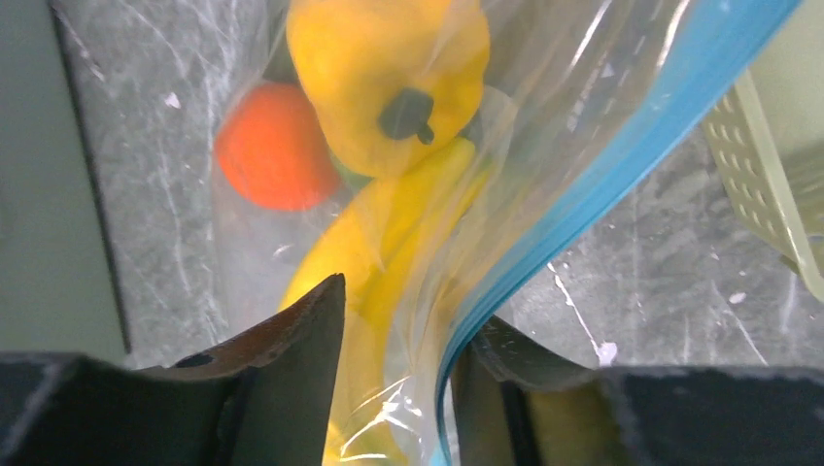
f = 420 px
**Question:** How far forward along the gripper's axis does the food near 373,87 sit relative to the gripper's fingertips in centimetres? Round it.
**Answer:** 9

**Question:** Would the gripper have to move left or right to meet the food near 373,87?
**Answer:** left

